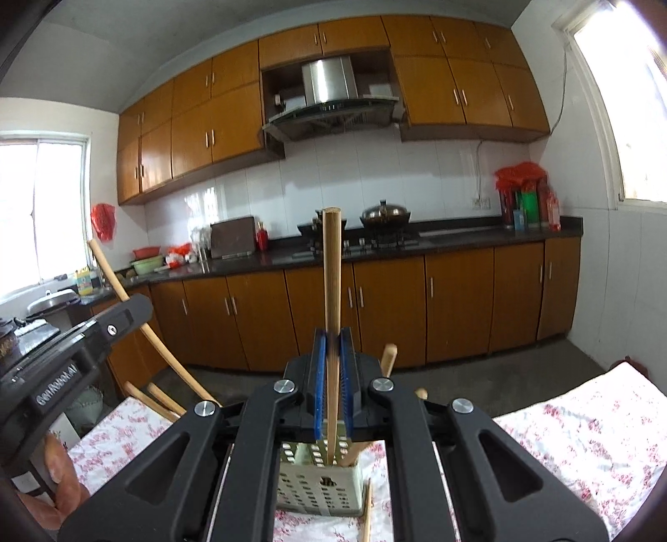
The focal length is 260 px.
If I'm looking through this camera, how far away is the spot at pixel (350, 111)?
(A) 1.27 meters
(B) 2.20 meters
(C) 6.59 meters
(D) 3.81 meters
Answer:
(A) 1.27 meters
The wok seen at (384, 215) from the spot at pixel (504, 110), distance?
(A) 11.06 meters
(B) 5.12 meters
(C) 2.37 meters
(D) 1.10 meters
Answer:
(D) 1.10 meters
Estimate the camera's range to the spot at pixel (219, 206).
(A) 1.89 meters
(B) 3.43 meters
Answer:
(A) 1.89 meters
Along the viewing direction, how far away is the spot at pixel (472, 217)?
(A) 3.02 meters
(B) 1.62 meters
Answer:
(B) 1.62 meters
depth of the wok seen at (384, 215)
(A) 2.30 meters
(B) 1.37 meters
Answer:
(B) 1.37 meters
